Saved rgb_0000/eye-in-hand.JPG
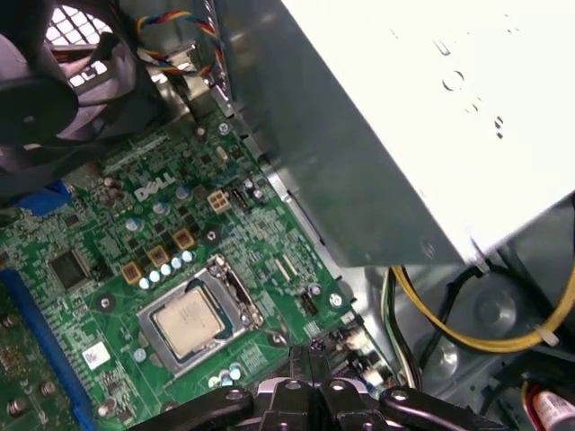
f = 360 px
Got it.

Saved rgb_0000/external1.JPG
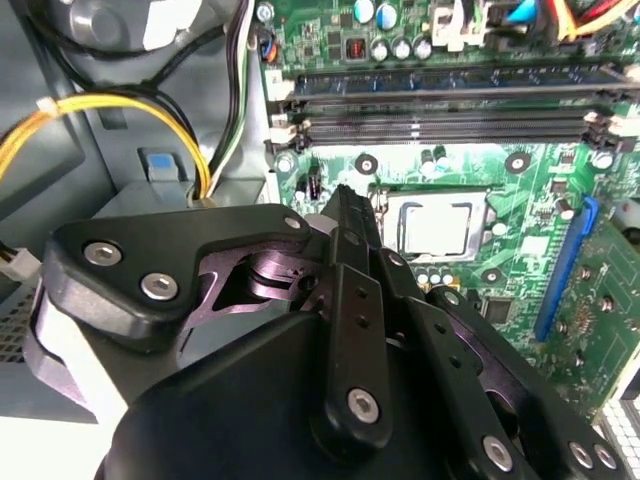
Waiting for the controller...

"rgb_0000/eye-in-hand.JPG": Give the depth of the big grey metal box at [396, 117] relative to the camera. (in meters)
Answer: 0.091m
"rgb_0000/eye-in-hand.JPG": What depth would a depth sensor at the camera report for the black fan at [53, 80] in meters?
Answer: 0.124m
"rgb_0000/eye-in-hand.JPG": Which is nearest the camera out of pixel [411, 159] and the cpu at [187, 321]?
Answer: pixel [411, 159]
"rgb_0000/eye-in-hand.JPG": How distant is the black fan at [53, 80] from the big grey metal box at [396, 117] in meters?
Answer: 0.118m
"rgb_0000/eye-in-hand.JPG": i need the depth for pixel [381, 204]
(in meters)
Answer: 0.114m
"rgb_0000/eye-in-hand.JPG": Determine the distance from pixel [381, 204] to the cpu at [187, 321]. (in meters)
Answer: 0.147m
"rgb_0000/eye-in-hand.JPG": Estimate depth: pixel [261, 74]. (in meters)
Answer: 0.148m
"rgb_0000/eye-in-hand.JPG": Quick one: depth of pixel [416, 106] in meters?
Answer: 0.092m
